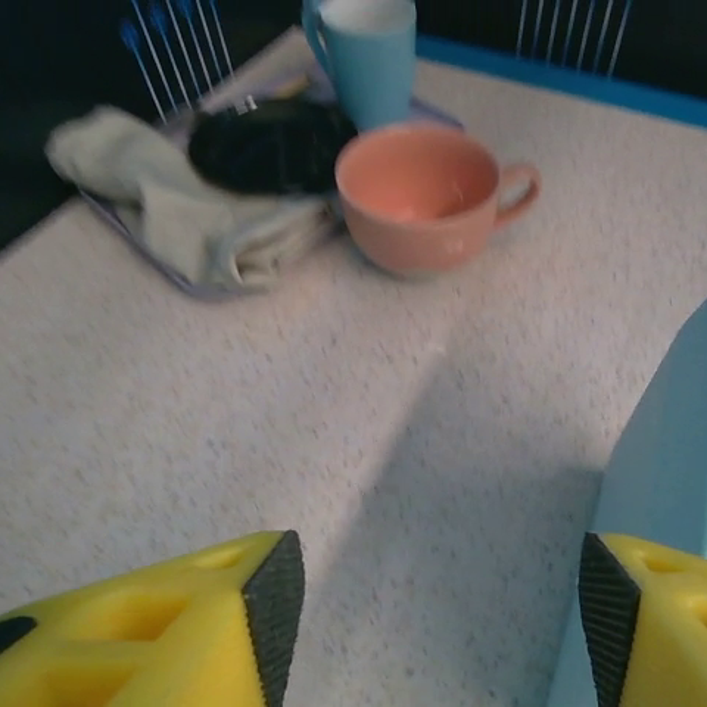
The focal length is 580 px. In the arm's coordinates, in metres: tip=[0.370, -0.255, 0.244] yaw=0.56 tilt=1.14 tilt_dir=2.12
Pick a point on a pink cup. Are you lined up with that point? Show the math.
Pink cup: pixel (421, 190)
Spot straight below the gripper: below the picture
Offset right in the picture ≈ -0.014 m
Offset up in the picture ≈ 0.354 m
Picture right, in the arm's axes = (cos(yaw), sin(yaw)) = (cos(0.56), sin(0.56)) = (0.847, 0.531)
Picture up, in the arm's axes = (-sin(yaw), cos(yaw)) = (-0.531, 0.847)
Move = offset right · picture right + offset up · picture up = -0.014 · (0.847, 0.531) + 0.354 · (-0.531, 0.847) = (-0.200, 0.292) m
New position = tip + move = (0.370, -0.255) + (-0.200, 0.292) = (0.170, 0.037) m
Distance to move = √((-0.200)² + 0.292²) = 0.354 m
Lined up (within 0.02 m)? 0.354 ≥ 0.02, so no
